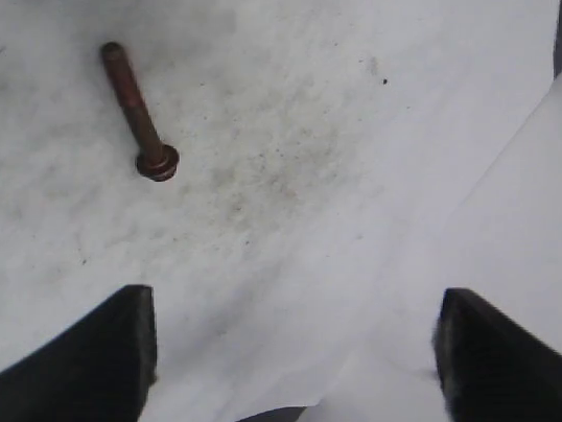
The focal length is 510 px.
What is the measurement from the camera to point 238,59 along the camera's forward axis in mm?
255

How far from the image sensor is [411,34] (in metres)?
0.367

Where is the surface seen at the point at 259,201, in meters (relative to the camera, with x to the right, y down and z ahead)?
(-0.015, -0.007, 0.353)

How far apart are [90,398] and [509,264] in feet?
2.437

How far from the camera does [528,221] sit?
2.448 feet

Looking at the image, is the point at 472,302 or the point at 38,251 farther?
the point at 38,251

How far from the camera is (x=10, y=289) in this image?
239mm

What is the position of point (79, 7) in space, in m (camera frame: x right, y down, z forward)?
(-0.071, -0.072, 0.182)

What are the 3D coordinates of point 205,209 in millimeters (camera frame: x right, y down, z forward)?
(-46, -1, 313)

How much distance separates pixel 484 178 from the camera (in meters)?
0.789

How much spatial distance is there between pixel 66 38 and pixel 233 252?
209 mm

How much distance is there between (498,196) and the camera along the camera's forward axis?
77.4 centimetres

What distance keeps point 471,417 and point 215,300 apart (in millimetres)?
302

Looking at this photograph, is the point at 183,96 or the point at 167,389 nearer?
the point at 183,96

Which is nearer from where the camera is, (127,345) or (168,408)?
(127,345)

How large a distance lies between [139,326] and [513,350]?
71 mm

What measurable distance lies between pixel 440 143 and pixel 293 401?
384mm

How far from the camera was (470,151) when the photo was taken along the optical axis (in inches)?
26.21

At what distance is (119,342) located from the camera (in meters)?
0.098

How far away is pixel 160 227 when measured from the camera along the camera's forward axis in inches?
11.46

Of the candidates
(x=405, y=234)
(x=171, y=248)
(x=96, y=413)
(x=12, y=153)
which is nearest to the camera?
(x=96, y=413)

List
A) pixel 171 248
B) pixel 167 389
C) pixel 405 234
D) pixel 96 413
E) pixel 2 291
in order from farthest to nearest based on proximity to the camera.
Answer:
pixel 405 234, pixel 167 389, pixel 171 248, pixel 2 291, pixel 96 413

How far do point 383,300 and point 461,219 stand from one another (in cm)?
17.2
